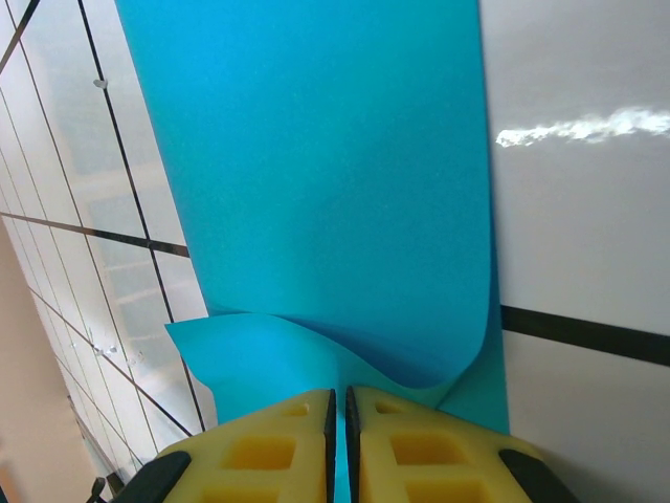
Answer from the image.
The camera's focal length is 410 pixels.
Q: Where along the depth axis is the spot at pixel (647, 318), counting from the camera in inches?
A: about 1.9 inches
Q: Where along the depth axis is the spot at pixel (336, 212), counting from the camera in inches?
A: about 3.2 inches
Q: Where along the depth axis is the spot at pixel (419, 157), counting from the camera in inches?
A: about 2.5 inches
